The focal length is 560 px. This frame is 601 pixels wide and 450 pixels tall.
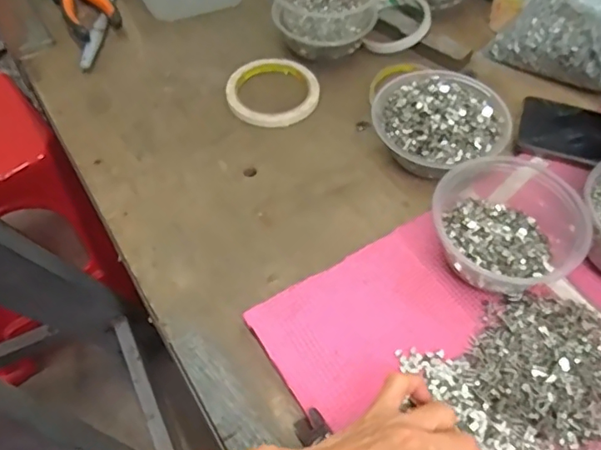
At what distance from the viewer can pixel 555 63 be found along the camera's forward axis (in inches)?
23.00

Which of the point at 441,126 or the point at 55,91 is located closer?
the point at 441,126

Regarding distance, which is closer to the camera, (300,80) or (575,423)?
(575,423)

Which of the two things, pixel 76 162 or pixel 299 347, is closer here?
pixel 299 347

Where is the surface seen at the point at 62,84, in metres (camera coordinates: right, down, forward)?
(-0.259, -0.153, 0.611)

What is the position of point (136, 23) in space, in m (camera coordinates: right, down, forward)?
(-0.196, -0.241, 0.670)

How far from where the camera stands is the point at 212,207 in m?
0.52

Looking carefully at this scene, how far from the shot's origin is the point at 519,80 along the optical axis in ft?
2.02

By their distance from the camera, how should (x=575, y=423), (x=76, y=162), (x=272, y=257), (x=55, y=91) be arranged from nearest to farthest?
(x=575, y=423) → (x=272, y=257) → (x=76, y=162) → (x=55, y=91)

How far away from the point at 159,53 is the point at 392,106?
0.957ft

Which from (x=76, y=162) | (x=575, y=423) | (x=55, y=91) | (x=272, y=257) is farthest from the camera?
(x=55, y=91)

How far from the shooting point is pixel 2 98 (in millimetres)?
1017

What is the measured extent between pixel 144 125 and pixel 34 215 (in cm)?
71.2

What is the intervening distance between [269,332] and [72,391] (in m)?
0.88

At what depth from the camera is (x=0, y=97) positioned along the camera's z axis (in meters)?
1.01

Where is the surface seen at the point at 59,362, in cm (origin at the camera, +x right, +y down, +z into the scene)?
(-49.3, 28.0, 114.6)

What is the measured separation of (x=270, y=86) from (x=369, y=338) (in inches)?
12.21

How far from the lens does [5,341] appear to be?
3.356ft

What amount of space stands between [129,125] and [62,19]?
0.642 ft

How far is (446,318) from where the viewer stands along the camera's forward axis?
0.44m

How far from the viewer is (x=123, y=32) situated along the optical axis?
656 mm

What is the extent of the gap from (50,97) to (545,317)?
1.737ft

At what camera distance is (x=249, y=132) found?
564 mm
